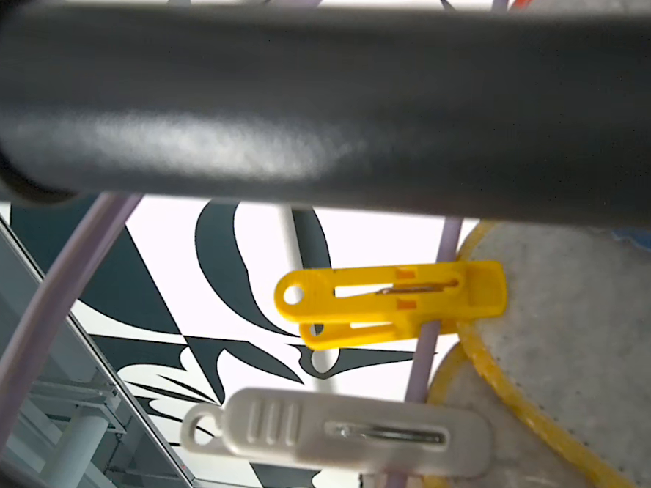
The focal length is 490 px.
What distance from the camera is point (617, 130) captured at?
44mm

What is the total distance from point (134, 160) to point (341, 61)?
0.084 feet

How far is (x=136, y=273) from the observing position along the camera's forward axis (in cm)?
54.7

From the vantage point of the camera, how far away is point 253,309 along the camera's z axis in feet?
1.803

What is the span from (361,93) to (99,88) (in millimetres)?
28

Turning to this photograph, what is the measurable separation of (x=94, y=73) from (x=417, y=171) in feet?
0.116

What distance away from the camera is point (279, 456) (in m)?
0.119

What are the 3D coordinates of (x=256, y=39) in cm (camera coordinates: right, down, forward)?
(-0.7, -1.9, 5.2)

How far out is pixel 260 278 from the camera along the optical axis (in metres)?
0.514

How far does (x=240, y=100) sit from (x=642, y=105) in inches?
1.54

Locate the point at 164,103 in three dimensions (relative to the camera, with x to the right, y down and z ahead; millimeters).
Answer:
(-17, -14, 54)

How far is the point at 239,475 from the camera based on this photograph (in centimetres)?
90.1

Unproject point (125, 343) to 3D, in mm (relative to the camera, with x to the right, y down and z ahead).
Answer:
(-248, 118, 650)

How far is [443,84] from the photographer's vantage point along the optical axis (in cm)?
4.7

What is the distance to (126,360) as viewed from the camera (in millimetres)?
682

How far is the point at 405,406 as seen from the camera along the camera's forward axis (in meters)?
0.122

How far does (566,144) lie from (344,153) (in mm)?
22
